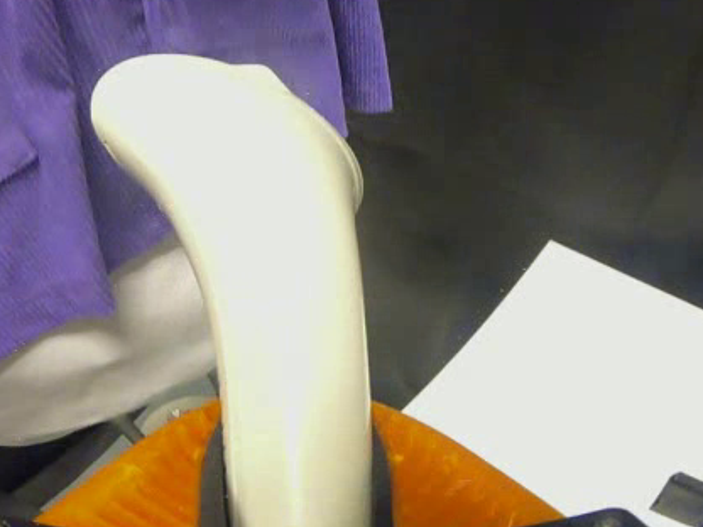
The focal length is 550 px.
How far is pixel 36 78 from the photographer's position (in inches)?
7.47

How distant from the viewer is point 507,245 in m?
0.893

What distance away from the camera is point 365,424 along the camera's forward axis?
0.389 feet

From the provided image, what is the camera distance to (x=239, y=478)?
108mm

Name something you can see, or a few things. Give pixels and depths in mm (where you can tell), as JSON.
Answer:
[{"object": "orange stool seat", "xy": [452, 488], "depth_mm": 102}, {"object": "white garment", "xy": [80, 370]}, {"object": "garment steamer", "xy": [283, 353], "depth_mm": 117}, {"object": "white board", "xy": [604, 370]}]

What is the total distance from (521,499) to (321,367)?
5.3 cm

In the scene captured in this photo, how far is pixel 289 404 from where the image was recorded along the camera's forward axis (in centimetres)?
11.3

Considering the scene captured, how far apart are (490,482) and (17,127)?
0.225 m

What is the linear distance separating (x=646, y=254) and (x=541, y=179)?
0.206 metres

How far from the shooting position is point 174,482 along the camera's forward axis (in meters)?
0.102

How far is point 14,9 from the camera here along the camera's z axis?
0.557ft

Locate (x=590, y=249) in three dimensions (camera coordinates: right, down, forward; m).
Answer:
(0.366, -0.013, 0.796)

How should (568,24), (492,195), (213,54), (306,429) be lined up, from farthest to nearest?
(492,195) > (568,24) > (213,54) > (306,429)

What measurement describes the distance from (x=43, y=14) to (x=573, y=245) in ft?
2.607

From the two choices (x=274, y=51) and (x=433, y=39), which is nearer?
(x=274, y=51)

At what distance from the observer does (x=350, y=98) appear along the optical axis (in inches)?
13.88

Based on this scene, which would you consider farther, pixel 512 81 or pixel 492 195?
pixel 492 195

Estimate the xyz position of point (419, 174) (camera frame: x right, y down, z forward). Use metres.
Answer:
(0.115, -0.165, 0.900)
